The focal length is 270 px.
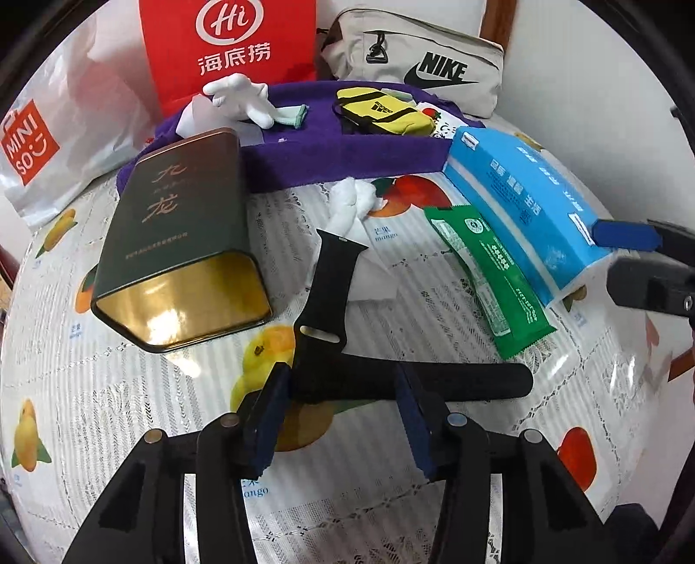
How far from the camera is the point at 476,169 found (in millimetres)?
179

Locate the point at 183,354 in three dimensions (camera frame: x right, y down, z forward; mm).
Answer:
(-88, 29, 127)

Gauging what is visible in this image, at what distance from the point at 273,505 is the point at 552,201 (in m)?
0.24

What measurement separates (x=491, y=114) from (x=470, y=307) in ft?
1.56

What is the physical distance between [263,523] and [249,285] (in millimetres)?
111

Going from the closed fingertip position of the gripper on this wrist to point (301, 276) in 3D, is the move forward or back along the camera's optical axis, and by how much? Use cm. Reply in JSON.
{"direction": "forward", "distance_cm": 2.6}

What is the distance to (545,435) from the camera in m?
0.11

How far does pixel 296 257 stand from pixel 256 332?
54 mm

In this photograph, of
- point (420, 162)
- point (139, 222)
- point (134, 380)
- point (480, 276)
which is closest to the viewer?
point (139, 222)

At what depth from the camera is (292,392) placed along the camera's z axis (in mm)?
118

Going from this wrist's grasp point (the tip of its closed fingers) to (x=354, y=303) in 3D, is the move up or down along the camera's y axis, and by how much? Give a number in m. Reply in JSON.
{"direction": "up", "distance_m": 0.034}

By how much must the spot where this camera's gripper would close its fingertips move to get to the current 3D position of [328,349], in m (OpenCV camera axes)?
(-0.007, -0.011, 0.001)

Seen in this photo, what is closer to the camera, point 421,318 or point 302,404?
point 302,404

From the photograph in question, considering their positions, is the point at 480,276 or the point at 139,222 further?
the point at 480,276

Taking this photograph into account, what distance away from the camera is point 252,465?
6.1 cm

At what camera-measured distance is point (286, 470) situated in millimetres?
102

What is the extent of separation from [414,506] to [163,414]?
13.5cm

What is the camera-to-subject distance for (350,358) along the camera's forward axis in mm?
130

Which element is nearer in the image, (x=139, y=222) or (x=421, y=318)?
(x=139, y=222)

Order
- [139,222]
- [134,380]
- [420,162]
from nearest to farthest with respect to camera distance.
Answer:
[139,222] → [134,380] → [420,162]

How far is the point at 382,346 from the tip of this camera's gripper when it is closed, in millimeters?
25

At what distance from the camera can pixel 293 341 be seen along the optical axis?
13.6 cm

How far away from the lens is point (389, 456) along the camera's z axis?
0.354 ft

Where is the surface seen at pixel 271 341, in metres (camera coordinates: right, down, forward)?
(-0.037, 0.021, 0.136)

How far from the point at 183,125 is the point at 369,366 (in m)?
0.26

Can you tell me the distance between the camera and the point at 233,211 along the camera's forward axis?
3.86 inches

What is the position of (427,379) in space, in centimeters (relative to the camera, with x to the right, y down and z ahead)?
(4.2, 3.9, 12.3)
